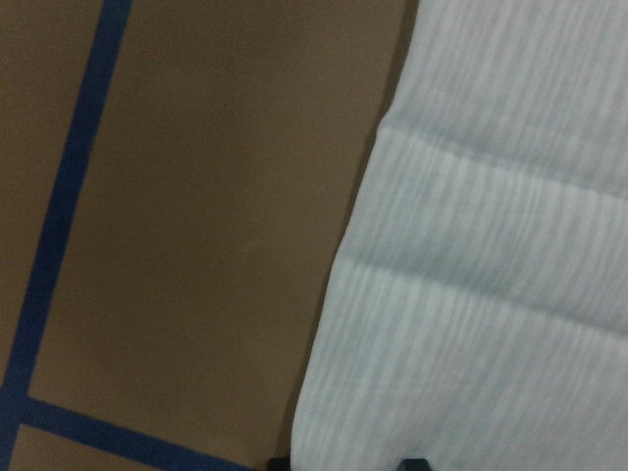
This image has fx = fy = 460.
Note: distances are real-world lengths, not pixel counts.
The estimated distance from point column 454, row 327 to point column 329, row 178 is 6 cm.
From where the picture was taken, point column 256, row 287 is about 15 cm away.
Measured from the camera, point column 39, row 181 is 15 cm away.
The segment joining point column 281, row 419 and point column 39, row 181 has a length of 11 cm.
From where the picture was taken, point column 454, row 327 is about 14 cm away.
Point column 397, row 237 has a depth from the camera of 14 cm.
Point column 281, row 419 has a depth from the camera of 15 cm.
